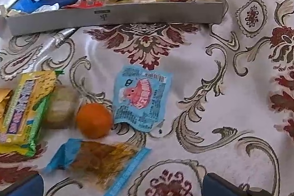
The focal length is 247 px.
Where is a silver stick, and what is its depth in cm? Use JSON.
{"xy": [58, 40], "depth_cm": 34.5}
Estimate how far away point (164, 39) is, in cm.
32.0
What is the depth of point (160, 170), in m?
0.189
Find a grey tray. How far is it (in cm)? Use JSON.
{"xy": [117, 15], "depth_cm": 34.7}
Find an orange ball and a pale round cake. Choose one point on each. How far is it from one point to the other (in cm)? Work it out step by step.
Orange ball: pixel (95, 120), depth ≈ 25.1 cm
Pale round cake: pixel (63, 106), depth ≈ 26.6 cm
Offset in the image plane ≈ 4.0 cm
Depth offset = 26.6 − 25.1 = 1.5 cm
Straight-line distance = √(offset in the image plane² + depth offset²) = √(4.0² + 1.5²) = 4.3 cm
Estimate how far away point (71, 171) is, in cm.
19.9
